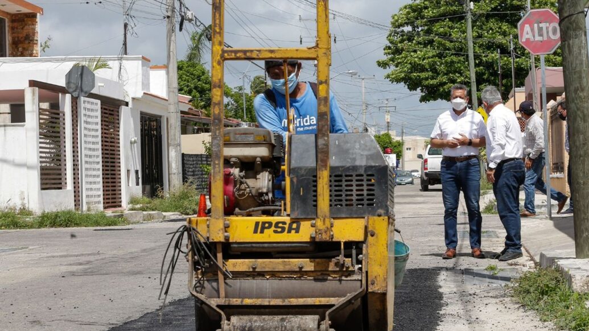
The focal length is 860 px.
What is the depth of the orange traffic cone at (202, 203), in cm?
492.2
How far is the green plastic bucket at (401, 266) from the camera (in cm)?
551.2
